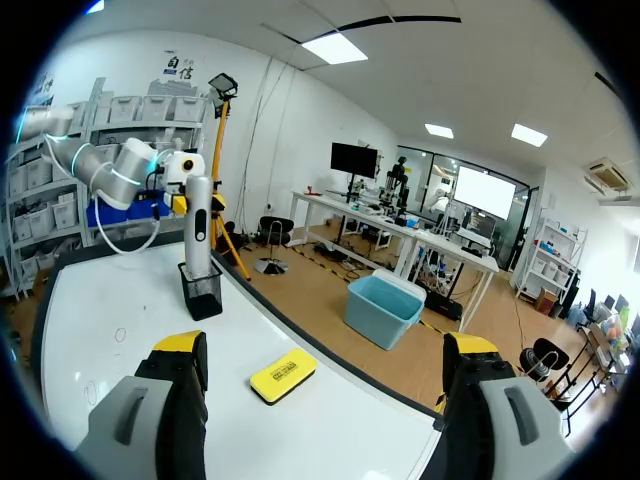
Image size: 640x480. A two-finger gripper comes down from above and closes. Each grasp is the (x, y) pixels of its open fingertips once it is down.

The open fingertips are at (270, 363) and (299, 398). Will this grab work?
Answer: Yes

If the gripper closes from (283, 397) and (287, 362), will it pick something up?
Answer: No

